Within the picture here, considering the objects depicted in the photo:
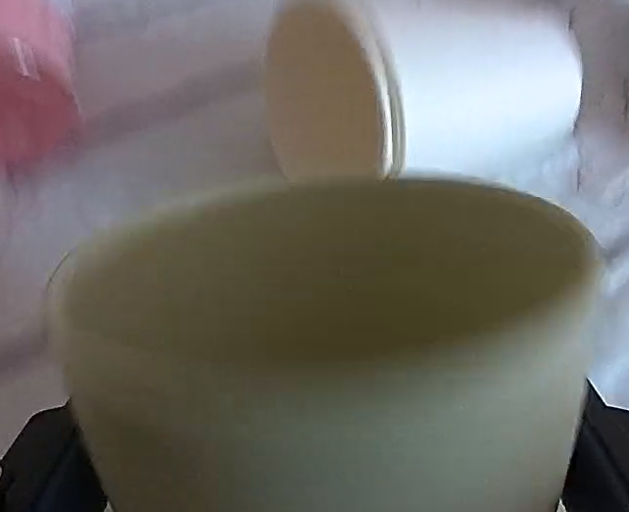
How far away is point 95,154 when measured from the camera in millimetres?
201

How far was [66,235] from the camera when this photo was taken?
185mm

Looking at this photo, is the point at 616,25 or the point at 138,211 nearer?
the point at 138,211

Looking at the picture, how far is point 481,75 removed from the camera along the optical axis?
0.163 m

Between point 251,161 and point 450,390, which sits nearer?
point 450,390

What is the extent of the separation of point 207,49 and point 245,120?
0.041 metres

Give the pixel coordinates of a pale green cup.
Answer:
[330, 381]

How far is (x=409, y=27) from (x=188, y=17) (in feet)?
0.411

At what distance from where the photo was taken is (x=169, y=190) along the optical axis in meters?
0.197

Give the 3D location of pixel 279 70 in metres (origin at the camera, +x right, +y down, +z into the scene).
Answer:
(-0.011, -0.058, 0.184)

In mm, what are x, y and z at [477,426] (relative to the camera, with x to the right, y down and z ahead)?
(17, 18, 59)

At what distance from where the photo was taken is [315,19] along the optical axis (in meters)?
0.156

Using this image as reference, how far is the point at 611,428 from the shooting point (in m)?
0.086

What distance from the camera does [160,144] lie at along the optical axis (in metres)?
0.205

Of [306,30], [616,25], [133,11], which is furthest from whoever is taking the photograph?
[616,25]

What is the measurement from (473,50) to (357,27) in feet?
0.131

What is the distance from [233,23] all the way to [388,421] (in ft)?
0.711

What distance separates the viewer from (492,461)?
0.203ft
